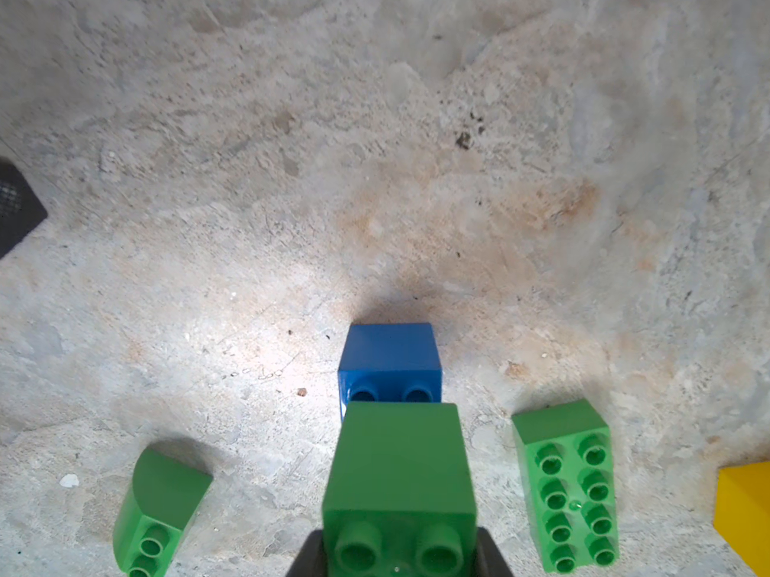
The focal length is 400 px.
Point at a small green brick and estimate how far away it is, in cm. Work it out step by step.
Location: (561, 435)
Edge pixels: (557, 406), (583, 564)
Span in pixels = √((583 − 557)² + (564 − 406)²) = 160 px
Real span ≈ 6.5 cm
Distance from the camera = focal length × real span / span in pixels = 400 × 6.5 / 160 = 16.2 cm
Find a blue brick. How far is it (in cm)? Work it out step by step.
Location: (392, 361)
Edge pixels: (338, 369), (439, 359)
Span in pixels = √((439 − 338)² + (369 − 359)²) = 101 px
Real span ≈ 3.2 cm
Distance from the camera = focal length × real span / span in pixels = 400 × 3.2 / 101 = 12.7 cm
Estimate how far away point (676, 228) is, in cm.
14.4
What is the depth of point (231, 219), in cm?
14.4
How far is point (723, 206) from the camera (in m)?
0.14
